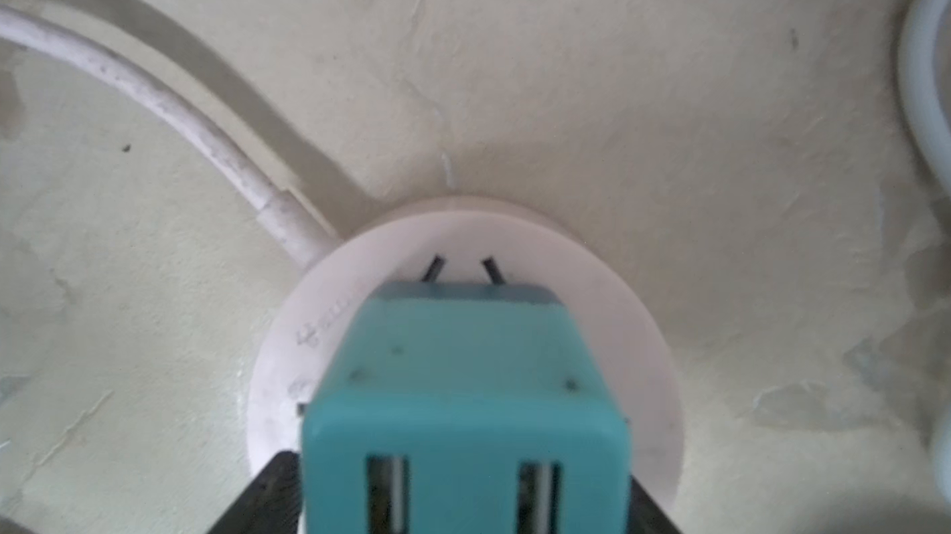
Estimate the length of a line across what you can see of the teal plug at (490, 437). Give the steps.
Real size ≈ 3.8 cm
Edge pixels: (301, 432), (629, 442)
Apparent size = √((629 − 301)² + (442 − 432)²) = 328 px
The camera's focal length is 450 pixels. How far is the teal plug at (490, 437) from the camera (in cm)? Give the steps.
Depth = focal length × real size ÷ apparent size = 450 × 3.8 ÷ 328 = 5.2 cm
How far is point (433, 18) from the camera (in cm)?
11.7
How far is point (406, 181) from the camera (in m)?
0.124
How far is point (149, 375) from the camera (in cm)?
13.6
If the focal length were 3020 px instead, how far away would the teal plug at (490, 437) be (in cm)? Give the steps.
Depth = focal length × real size ÷ apparent size = 3020 × 3.8 ÷ 328 = 35.0 cm
